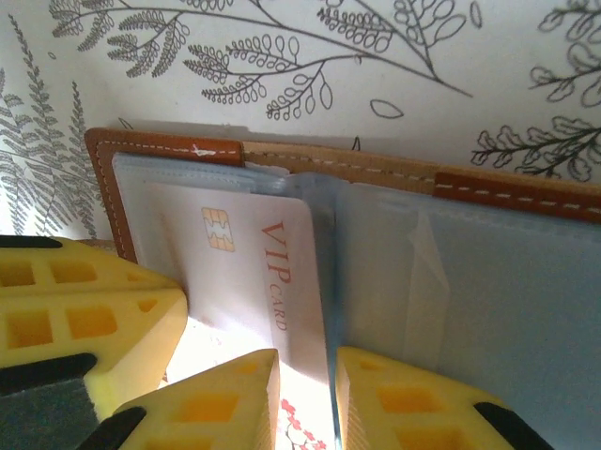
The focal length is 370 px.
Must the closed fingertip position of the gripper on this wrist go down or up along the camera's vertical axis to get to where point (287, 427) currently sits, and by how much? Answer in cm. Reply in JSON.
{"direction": "down", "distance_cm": 2.7}

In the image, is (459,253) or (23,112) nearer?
(459,253)

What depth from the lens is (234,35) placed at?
0.254ft

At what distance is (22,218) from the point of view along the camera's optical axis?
0.16 meters

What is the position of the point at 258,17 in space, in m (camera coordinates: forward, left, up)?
(0.073, 0.009, 0.042)

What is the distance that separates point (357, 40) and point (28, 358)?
86 mm

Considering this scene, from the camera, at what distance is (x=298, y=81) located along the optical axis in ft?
0.25

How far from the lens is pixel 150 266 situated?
0.378 feet

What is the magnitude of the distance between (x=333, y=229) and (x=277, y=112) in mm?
28

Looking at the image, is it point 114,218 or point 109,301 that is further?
point 114,218

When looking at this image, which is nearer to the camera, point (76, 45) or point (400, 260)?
point (400, 260)

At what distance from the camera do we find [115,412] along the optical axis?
6.2cm

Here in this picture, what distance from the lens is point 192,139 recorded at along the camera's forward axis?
91 mm

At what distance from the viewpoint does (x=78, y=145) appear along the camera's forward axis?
120 mm

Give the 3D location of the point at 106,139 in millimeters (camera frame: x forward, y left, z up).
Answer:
(106, 57, 25)

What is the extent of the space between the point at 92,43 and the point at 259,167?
2.37 inches

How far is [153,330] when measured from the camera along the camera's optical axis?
0.09 m

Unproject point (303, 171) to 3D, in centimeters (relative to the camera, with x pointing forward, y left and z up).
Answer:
(8.0, 0.0, 1.2)

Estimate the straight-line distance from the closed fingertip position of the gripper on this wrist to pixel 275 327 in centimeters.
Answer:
1.2

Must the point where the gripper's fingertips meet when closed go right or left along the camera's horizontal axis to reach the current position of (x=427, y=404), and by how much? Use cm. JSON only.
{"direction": "right", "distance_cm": 2.3}

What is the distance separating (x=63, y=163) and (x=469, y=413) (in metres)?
0.14

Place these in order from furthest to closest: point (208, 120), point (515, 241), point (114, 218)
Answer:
point (114, 218), point (208, 120), point (515, 241)

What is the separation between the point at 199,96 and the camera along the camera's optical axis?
3.48 inches

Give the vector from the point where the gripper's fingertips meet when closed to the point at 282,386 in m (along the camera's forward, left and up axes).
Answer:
(0.013, 0.007, -0.011)

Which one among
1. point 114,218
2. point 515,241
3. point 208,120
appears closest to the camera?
point 515,241

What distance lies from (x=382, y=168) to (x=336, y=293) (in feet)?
0.10

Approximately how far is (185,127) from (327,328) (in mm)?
62
